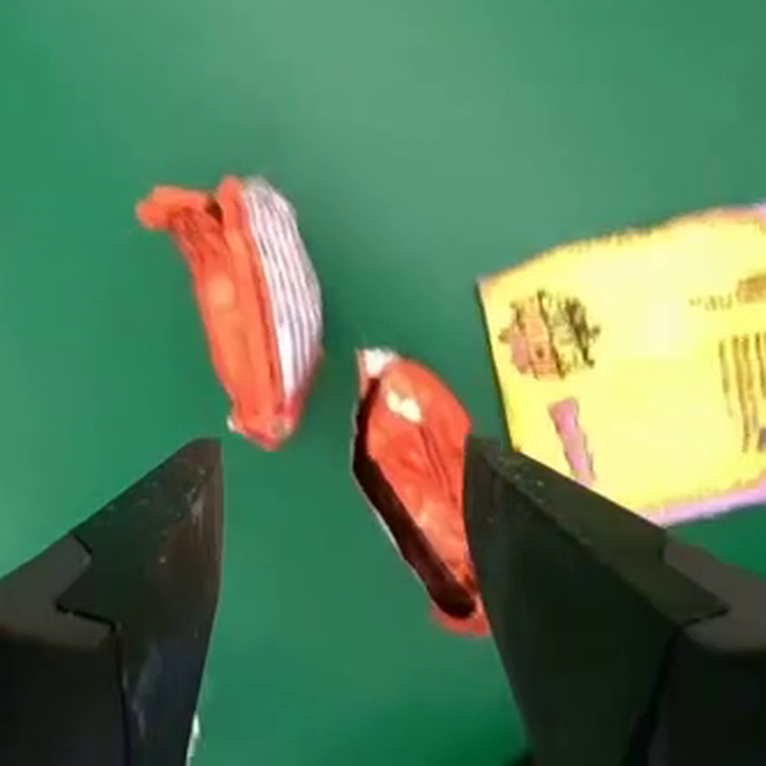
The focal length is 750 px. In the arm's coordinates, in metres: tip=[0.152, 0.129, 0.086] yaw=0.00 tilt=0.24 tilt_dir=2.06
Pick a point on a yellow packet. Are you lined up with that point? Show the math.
Yellow packet: at (651, 349)
Going straight down, the gripper lands at: (356, 377)
Gap right in the image ≈ 0.074 m
Gap up in the image ≈ 0.006 m
Image right, in the arm's axes = (cos(yaw), sin(yaw)) = (cos(0.00), sin(0.00)) = (1.000, 0.000)
Image up, in the arm's axes = (-sin(yaw), cos(yaw)) = (0.000, 1.000)
Move = gap right * image right + gap up * image up = 0.074 * (1.000, 0.000) + 0.006 * (0.000, 1.000) = (0.074, 0.006) m
Goal = tip + move = (0.152, 0.129) + (0.074, 0.006) = (0.226, 0.135) m
Length of the move = sqrt(0.074^2 + 0.006^2) = 0.074 m
Lined up (within 0.02 m)? 0.074 >= 0.02, so no
